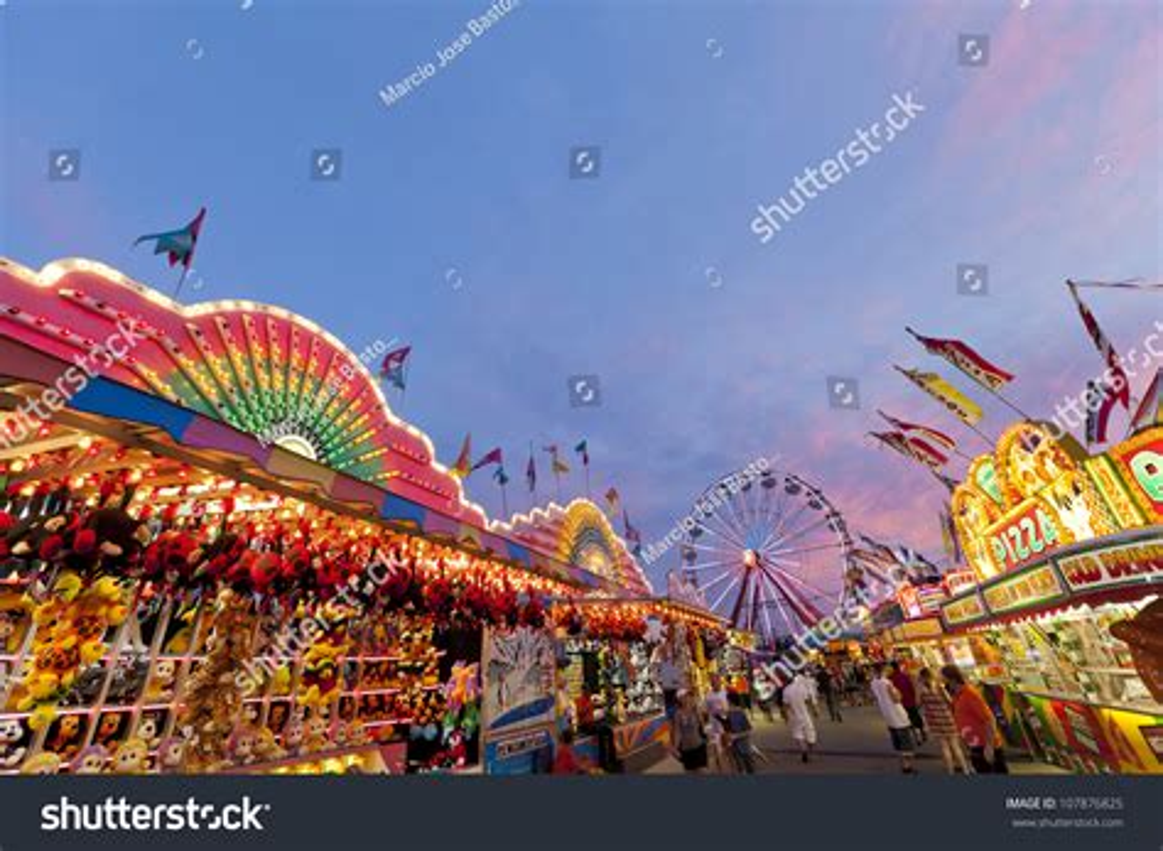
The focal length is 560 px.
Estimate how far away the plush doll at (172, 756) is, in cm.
564.1
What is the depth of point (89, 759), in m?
5.182
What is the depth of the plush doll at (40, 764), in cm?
475.4
